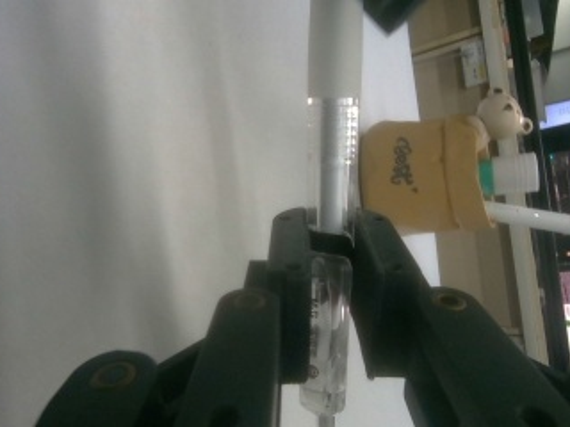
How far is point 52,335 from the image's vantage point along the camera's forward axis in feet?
0.303

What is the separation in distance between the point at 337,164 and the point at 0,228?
0.077 meters

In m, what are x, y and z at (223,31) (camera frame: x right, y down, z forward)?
(-0.026, -0.077, 0.163)

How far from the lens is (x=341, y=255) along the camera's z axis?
0.310 ft

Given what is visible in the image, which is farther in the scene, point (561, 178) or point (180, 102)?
point (561, 178)

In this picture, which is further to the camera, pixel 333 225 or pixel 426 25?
pixel 426 25

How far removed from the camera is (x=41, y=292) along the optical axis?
0.092m

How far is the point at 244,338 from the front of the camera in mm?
60

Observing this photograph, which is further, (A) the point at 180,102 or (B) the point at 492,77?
(B) the point at 492,77

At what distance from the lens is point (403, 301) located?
0.074 meters

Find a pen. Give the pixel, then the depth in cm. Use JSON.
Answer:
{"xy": [330, 178], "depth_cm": 9.3}

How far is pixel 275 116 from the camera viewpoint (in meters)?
0.189

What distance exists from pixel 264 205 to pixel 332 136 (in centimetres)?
8.5

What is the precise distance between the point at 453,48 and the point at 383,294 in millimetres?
1737

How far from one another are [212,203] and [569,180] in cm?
253.3

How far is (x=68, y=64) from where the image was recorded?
104 millimetres

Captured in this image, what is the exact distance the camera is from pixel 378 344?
0.077m

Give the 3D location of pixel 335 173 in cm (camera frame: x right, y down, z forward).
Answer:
(1.2, -1.0, 9.2)
